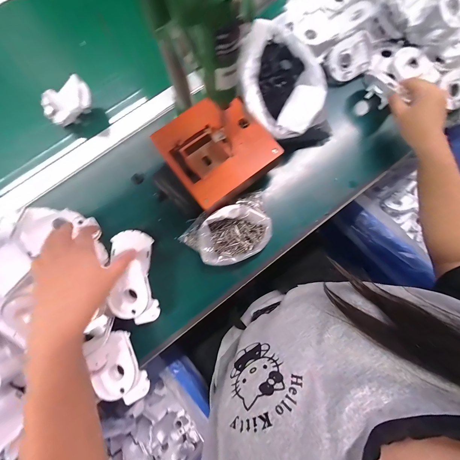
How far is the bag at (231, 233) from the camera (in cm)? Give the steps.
Edges: (177, 239), (263, 202)
Real size ≈ 15.3 cm
Size in the image = √((263 - 177)² + (239 - 202)²) = 94 px
Focal length ≈ 230 px
Depth = focal length · real size / size in the image = 230 · 15.3 / 94 = 37.4 cm
